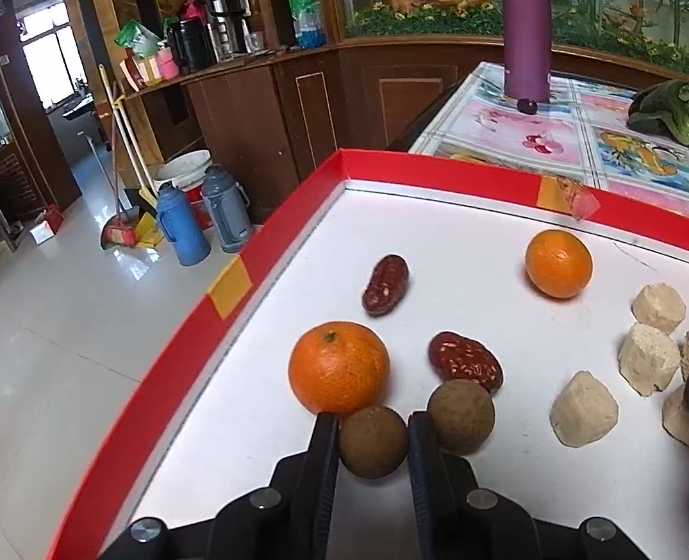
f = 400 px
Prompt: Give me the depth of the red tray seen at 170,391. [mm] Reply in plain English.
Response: It's about 135mm away.

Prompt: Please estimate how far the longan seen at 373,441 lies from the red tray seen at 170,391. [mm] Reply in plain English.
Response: It comes to 82mm.

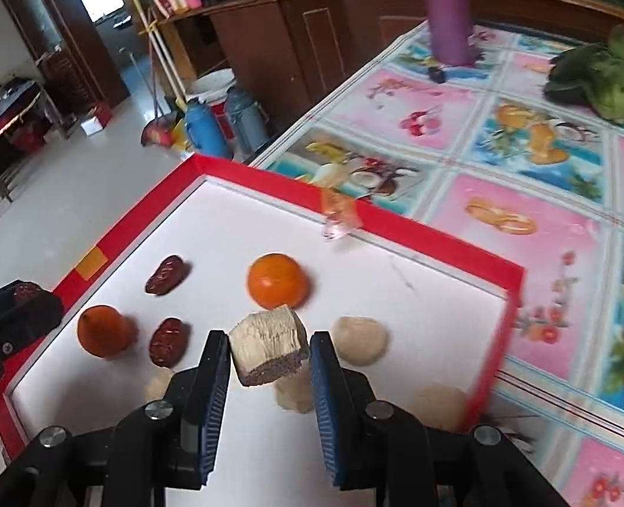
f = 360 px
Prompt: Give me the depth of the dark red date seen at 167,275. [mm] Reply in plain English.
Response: It's about 224mm away.

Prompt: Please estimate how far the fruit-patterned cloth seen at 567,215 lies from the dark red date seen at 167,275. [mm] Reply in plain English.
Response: It comes to 287mm.

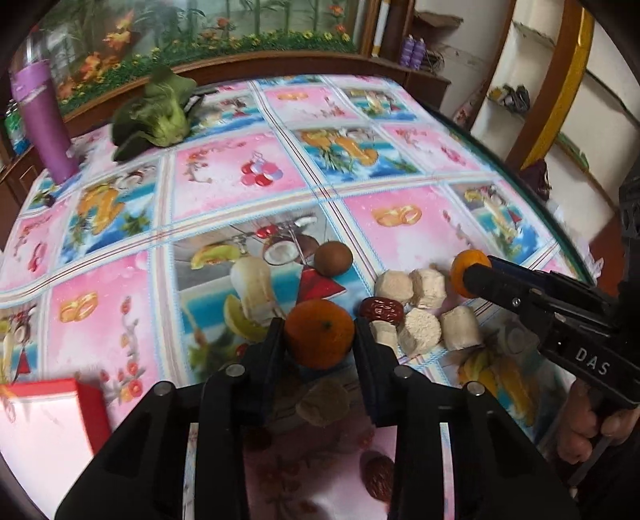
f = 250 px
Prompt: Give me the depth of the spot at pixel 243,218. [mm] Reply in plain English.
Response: It's about 188mm away.

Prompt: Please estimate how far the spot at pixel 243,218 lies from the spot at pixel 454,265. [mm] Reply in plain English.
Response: It comes to 160mm.

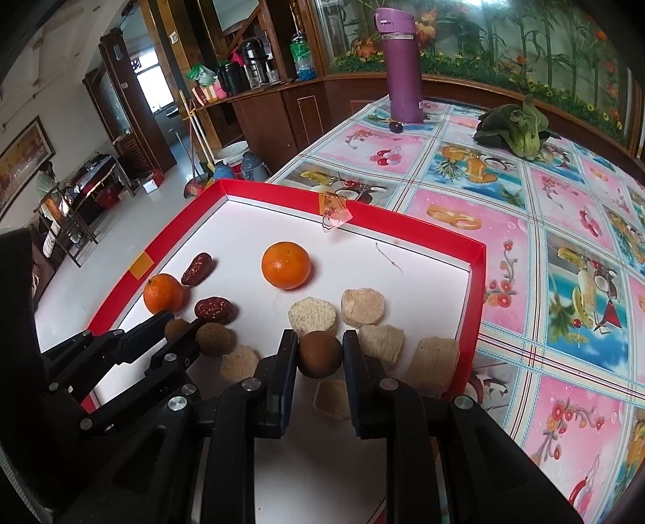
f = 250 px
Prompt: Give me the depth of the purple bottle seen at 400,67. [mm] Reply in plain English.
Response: It's about 288mm away.

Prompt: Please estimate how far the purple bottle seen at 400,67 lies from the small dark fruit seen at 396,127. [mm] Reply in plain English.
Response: It comes to 118mm.

